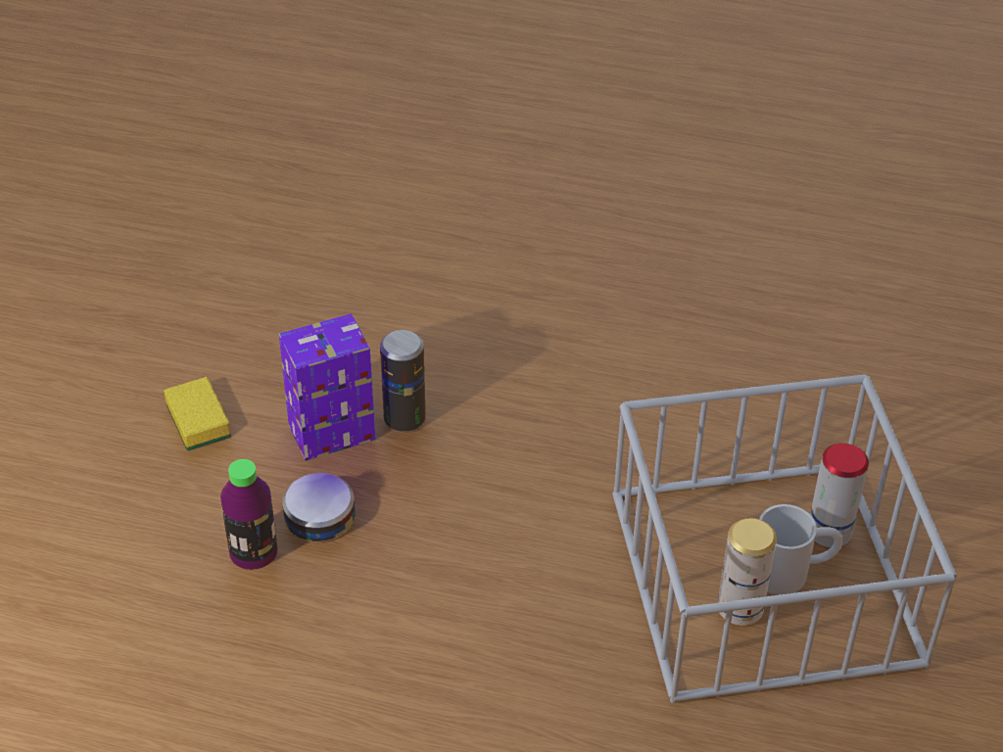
Check if the point at x=668, y=33 is closer to camera than the box near x=328, y=386. Answer yes or no. Answer: no
The mug near x=795, y=546 is how far from the camera (m)? Leave out the unit. Answer: 2.00
What's the depth of the sponge near x=197, y=413 in this frame (m)? Leave out the unit. Answer: 2.22
Estimate the distance between the camera and the point at x=197, y=342. [m] Leave out the unit. Answer: 2.35
For this image, is the can near x=747, y=567 less than 1 m away from the camera? Answer yes or no. Answer: no
The can near x=747, y=567 from the sponge near x=197, y=413, distance (m)? Leave out the unit. Answer: 0.72
Is it the point at x=918, y=639 or the point at x=852, y=276 that's farther from the camera? Answer: point at x=852, y=276
